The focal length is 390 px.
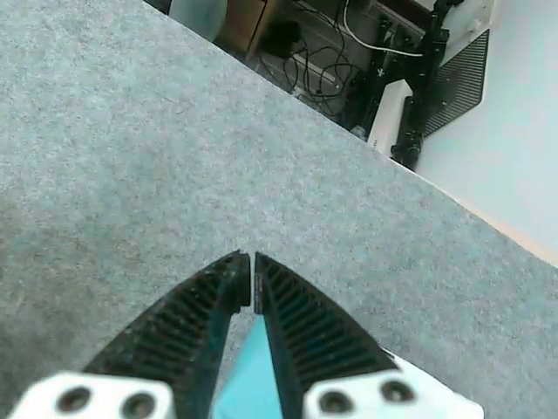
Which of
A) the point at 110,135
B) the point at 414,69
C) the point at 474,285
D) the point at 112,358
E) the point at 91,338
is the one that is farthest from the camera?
the point at 414,69

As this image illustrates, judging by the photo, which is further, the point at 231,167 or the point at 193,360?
the point at 231,167

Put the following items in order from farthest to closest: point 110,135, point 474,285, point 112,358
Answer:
point 474,285 → point 110,135 → point 112,358

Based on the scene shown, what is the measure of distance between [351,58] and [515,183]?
3.191 feet

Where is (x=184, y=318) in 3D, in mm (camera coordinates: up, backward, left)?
(-28, -99, 23)

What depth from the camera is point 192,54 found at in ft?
1.22

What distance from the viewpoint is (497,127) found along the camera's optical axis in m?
0.89

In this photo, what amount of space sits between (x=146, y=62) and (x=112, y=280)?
0.19 meters

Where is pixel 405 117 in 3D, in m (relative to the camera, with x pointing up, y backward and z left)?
(0.273, -1.243, -0.412)

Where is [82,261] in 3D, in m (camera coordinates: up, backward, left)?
(-0.042, -0.292, 0.141)

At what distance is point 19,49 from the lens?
1.061ft

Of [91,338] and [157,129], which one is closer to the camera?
[91,338]

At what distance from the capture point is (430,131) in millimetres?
1157

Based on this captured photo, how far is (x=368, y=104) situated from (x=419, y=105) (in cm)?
22.6

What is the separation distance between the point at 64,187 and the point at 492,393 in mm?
412

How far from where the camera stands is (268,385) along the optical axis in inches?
10.73

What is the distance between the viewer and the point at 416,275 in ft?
1.25

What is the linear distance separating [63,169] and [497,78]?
3.390 ft

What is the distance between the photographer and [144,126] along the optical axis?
338mm

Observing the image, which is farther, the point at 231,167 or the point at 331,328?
the point at 231,167

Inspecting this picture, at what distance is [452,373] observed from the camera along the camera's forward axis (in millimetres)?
360

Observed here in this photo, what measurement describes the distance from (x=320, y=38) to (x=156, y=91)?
1334 mm

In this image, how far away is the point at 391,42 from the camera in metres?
1.58
